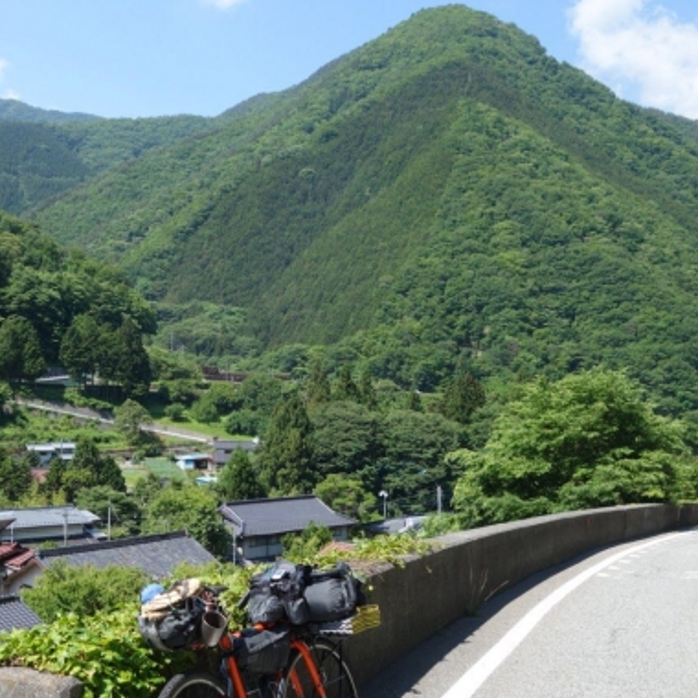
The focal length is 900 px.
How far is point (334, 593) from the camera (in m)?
3.488
